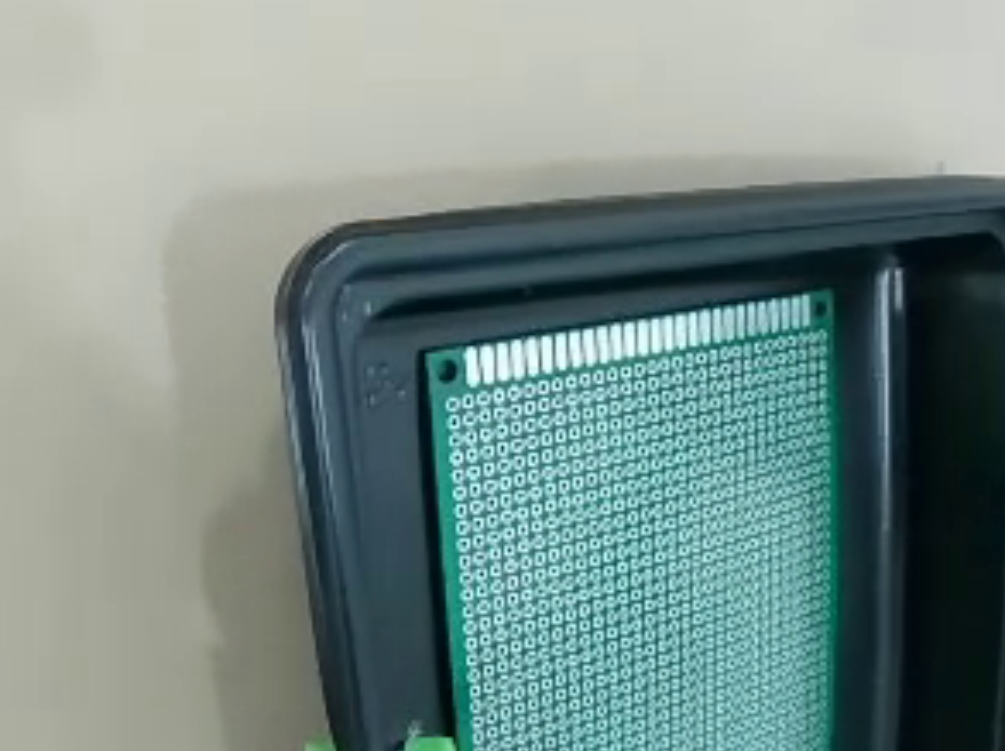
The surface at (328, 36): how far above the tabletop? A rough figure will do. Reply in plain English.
Its height is 0.00 m.
